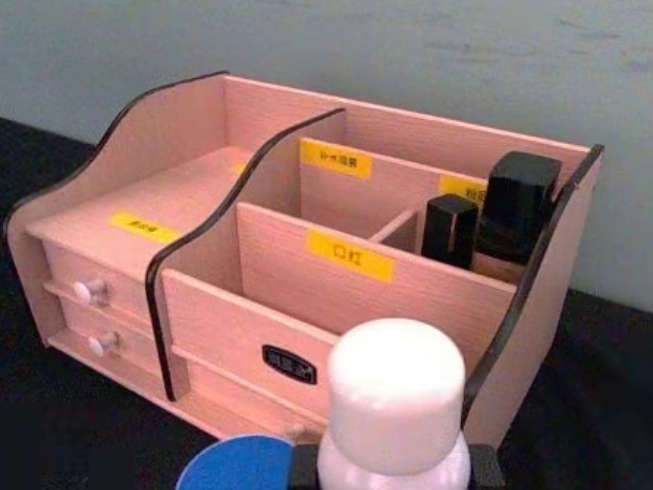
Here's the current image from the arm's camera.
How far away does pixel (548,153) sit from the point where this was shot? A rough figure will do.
approx. 32 centimetres
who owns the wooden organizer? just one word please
unknown
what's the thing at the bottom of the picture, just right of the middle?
a white bottle with a white cap
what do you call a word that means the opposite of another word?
it's called an antonym.
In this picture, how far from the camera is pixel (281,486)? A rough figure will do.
approx. 21 centimetres
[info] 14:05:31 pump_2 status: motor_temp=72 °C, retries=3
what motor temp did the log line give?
72 °C
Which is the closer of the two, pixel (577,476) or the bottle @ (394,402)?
the bottle @ (394,402)
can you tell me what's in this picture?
a light pinkish wooden desk organizer with yellow labels sits on a black cloth, with black-capped items inside it and a white-capped bottle and a blue round object in front.
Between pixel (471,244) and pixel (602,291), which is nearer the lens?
pixel (471,244)
